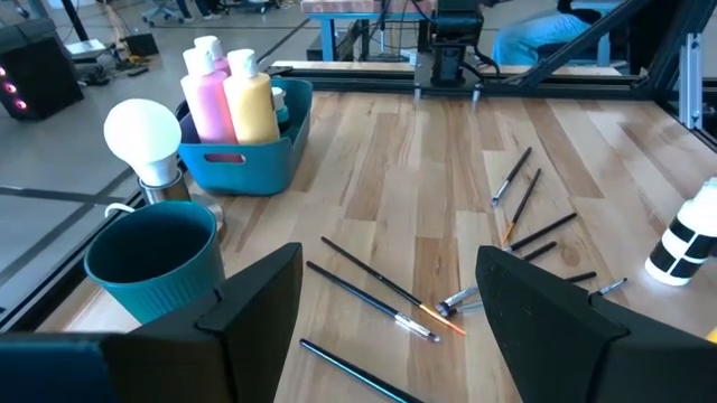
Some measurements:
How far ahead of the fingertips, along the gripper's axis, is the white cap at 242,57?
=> 30.1 centimetres
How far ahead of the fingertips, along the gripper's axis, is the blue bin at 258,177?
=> 31.3 centimetres
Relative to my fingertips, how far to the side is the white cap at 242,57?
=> Left by 13.2 centimetres
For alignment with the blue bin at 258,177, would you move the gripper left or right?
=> Left
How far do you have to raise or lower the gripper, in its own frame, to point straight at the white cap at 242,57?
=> Up by 7.1 centimetres
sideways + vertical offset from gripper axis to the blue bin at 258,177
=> Left by 13.1 centimetres, down by 6.0 centimetres
